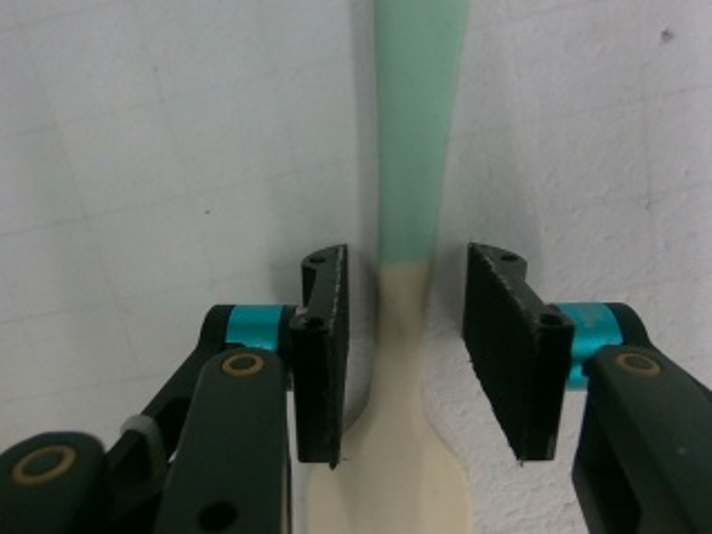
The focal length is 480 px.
Judging from the image, how far is the spot at (x=430, y=205) from the spatula at (x=419, y=134)?
Approx. 0.6 inches.
Judging from the image, how far is the spot at (x=92, y=54) from the spot at (x=501, y=368)?
Approx. 3.9 inches.
Judging from the image, how far is the spot at (x=188, y=176) from the spot at (x=188, y=334)?
Approx. 1.4 inches.
Judging from the image, how far is the spot at (x=697, y=321) from the spot at (x=292, y=52)?
Approx. 4.2 inches.
i need the depth for the spot at (x=501, y=368)
Approx. 3.1 inches.
